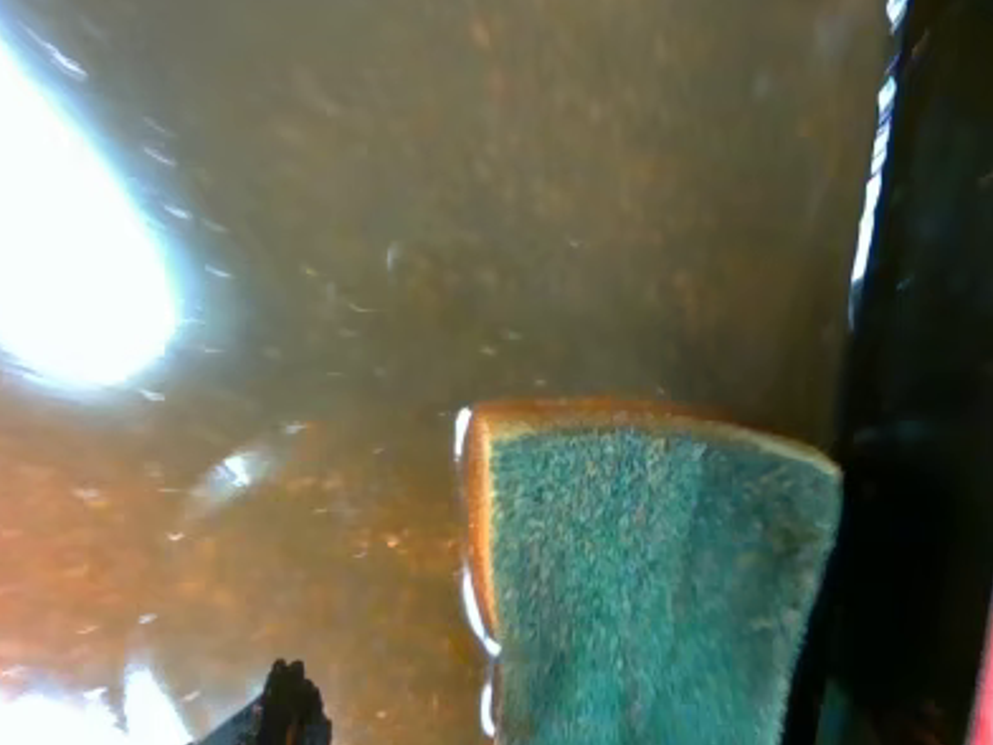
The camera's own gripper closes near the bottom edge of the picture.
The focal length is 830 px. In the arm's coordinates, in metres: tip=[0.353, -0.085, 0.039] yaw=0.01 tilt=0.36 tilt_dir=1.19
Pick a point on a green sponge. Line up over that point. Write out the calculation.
Green sponge: pixel (652, 515)
Going straight down, the gripper lands at: (545, 655)
Gap right in the image ≈ 0.014 m
Gap up in the image ≈ 0.020 m
Image right, in the arm's axes = (cos(yaw), sin(yaw)) = (cos(0.01), sin(0.01)) = (1.000, 0.010)
Image up, in the arm's axes = (-sin(yaw), cos(yaw)) = (-0.010, 1.000)
Move = gap right × image right + gap up × image up = 0.014 × (1.000, 0.010) + 0.020 × (-0.010, 1.000) = (0.014, 0.020) m
Target = tip + move = (0.353, -0.085) + (0.014, 0.020) = (0.367, -0.065) m
Length of the move = √(0.014² + 0.020²) = 0.024 m
Lined up to begin with (within 0.02 m)? 0.024 ≥ 0.02, so no
